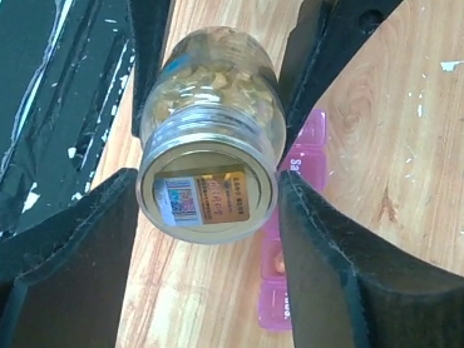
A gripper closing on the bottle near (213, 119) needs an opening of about 4.9 centimetres.
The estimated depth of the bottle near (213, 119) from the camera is 13.6 centimetres.
